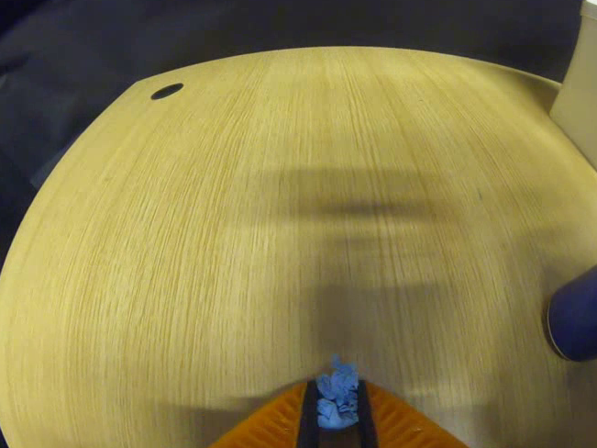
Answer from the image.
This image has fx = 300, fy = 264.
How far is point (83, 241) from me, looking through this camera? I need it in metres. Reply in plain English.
Point (83, 241) sits 0.214 metres from the camera.

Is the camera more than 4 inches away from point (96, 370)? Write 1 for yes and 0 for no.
1

